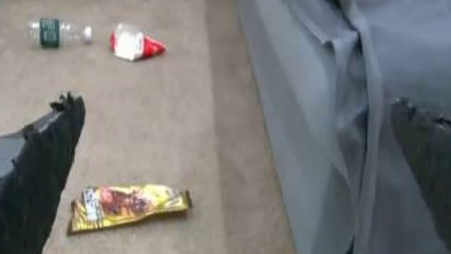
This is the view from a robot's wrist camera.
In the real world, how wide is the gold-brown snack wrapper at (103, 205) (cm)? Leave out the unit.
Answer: 6.0
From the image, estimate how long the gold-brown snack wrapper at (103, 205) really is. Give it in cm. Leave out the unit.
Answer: 19.8
